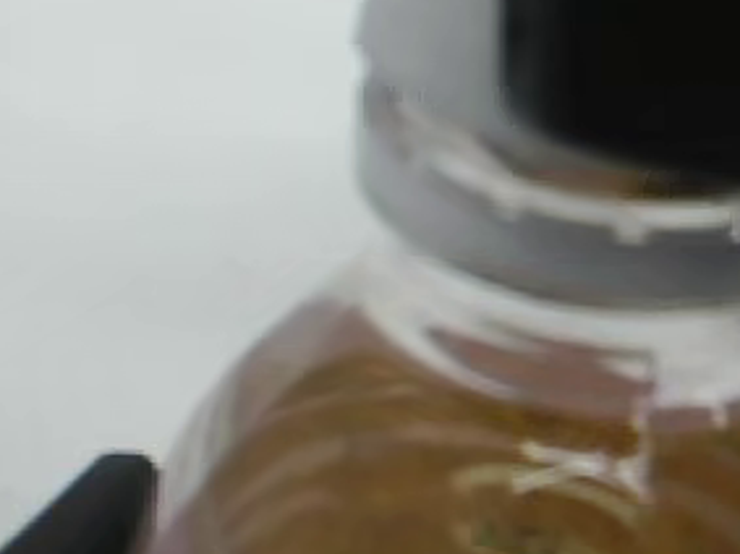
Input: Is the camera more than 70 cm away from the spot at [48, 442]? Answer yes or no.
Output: No.
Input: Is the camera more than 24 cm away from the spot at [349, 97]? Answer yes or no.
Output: Yes.
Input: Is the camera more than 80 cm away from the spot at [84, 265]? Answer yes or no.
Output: No.
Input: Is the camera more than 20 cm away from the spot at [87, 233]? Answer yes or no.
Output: Yes.
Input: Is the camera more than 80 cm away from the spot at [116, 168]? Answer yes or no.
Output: No.
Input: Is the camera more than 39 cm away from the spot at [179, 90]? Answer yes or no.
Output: Yes.
